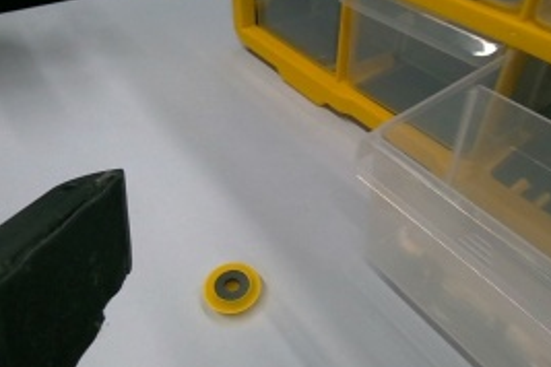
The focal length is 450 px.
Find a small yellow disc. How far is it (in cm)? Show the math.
Pixel: (232, 287)
Opposite edges: (213, 307), (252, 268)
Span in the image = √((252 − 213)² + (307 − 268)²) = 55 px
True span ≈ 2.9 cm
Distance = focal length × true span / span in the image = 450 × 2.9 / 55 = 23.7 cm
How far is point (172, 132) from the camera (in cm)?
33.3
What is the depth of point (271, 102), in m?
0.37
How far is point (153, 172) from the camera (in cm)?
30.1
